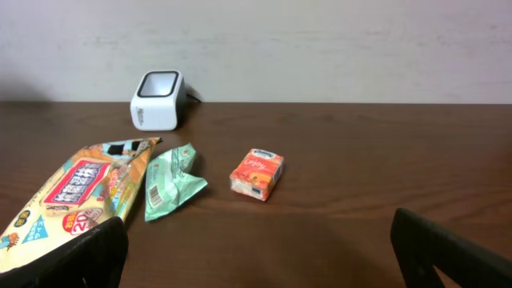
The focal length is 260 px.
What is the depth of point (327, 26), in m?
0.515
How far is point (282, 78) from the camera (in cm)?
57.9
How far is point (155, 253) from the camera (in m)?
0.274
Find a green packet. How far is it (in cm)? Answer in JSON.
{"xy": [173, 185], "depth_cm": 31.1}
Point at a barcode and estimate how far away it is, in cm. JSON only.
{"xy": [155, 199], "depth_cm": 30.9}
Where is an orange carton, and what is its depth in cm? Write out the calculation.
Position in the image: (254, 176)
Edges: (238, 166), (276, 179)
Span in the image = √((276 − 238)² + (179 − 166)²) = 40 px
True span ≈ 5.3 cm
Distance = focal length × true span ÷ span in the image = 260 × 5.3 ÷ 40 = 34.5 cm
